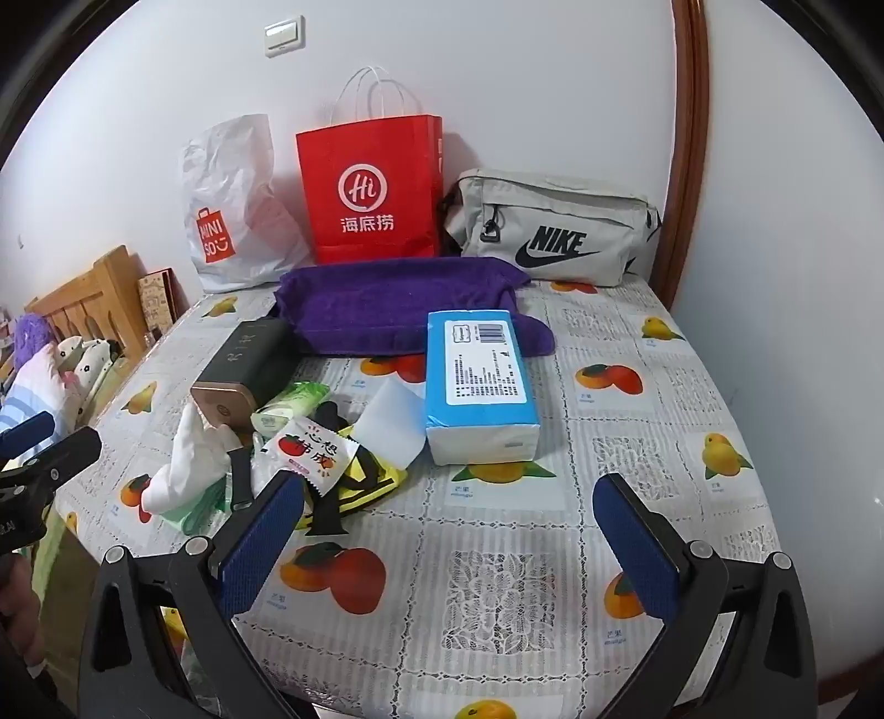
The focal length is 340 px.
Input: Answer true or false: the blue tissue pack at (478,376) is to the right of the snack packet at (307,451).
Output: true
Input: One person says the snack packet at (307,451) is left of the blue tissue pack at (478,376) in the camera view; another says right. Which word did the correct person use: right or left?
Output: left
